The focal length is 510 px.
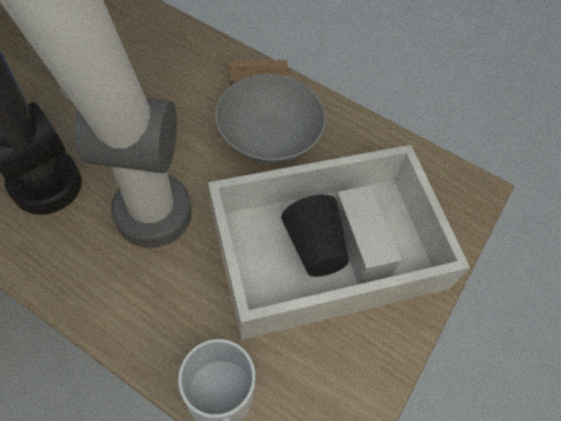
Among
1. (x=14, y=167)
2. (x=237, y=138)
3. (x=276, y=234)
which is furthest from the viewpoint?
(x=237, y=138)

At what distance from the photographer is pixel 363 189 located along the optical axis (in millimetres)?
725

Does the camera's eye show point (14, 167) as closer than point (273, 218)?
Yes

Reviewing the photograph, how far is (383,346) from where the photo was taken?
2.215 ft

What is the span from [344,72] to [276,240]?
157.1 cm

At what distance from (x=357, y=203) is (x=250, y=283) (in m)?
0.184

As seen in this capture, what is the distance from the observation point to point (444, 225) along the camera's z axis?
686 mm

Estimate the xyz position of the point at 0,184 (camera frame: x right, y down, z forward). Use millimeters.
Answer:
(-414, -38, 758)

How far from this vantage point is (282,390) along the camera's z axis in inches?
25.14

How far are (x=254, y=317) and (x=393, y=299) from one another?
0.202 m

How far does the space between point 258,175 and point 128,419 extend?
1.040 metres

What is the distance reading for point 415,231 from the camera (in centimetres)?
76.2

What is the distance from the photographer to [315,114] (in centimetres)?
81.7

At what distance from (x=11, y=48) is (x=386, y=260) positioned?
0.733m

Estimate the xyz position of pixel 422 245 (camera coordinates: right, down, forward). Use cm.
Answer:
(20.7, 5.1, 75.1)

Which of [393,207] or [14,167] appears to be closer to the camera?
[14,167]

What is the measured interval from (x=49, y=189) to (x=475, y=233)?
0.622 metres

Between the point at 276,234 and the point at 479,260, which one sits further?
the point at 479,260

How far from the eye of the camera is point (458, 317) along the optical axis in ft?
5.401

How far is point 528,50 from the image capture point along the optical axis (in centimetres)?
229.8

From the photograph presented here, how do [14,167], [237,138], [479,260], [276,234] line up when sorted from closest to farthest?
[14,167] → [276,234] → [237,138] → [479,260]

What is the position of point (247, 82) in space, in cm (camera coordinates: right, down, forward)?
(-5.3, -20.7, 82.5)

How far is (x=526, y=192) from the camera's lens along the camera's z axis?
1.909m
